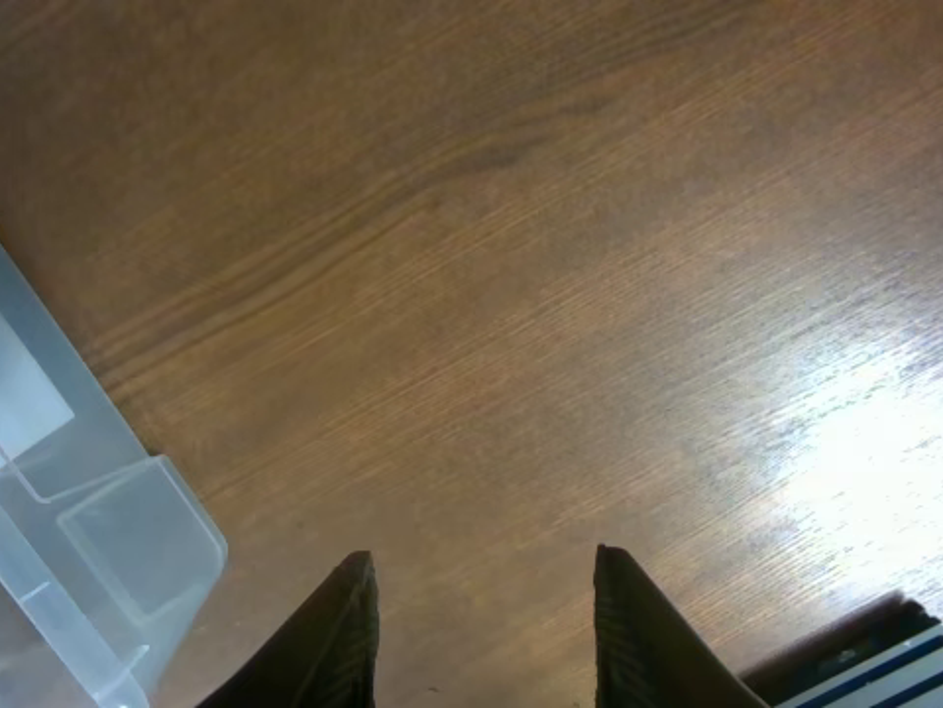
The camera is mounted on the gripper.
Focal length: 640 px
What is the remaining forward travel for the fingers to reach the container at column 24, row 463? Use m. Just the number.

0.213

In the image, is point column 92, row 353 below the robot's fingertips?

no

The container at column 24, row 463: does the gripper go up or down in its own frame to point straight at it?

down

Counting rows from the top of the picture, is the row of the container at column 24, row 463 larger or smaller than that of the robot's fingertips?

smaller

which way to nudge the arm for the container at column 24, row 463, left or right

left

